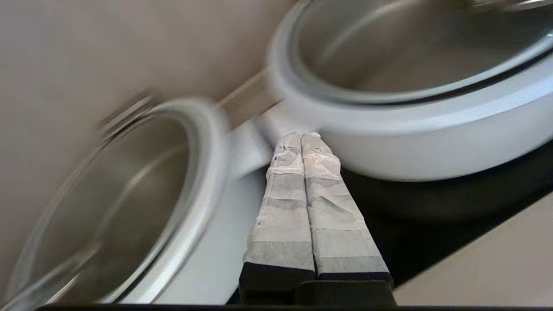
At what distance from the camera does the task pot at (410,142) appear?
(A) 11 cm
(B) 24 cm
(B)
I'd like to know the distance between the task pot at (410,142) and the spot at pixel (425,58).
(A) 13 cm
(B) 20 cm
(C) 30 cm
(B)
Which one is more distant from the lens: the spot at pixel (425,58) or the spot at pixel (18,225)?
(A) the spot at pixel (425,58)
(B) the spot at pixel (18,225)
(B)
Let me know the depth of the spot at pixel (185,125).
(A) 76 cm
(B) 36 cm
(B)
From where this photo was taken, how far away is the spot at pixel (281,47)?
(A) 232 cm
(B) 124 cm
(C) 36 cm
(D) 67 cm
(C)
